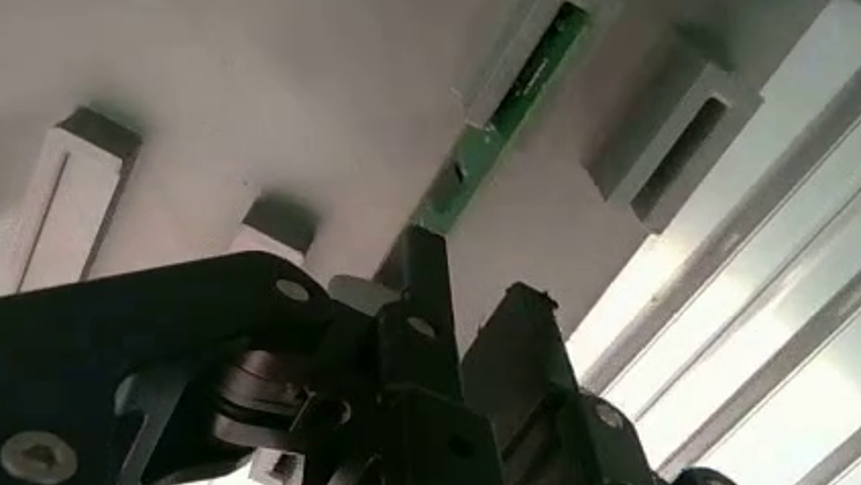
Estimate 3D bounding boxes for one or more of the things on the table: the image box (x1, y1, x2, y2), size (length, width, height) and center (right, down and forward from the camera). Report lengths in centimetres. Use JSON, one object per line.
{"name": "gray slotted block", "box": [588, 35, 761, 232], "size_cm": [3.5, 1.7, 2.6], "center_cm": [5.2, -2.5, 18.5]}

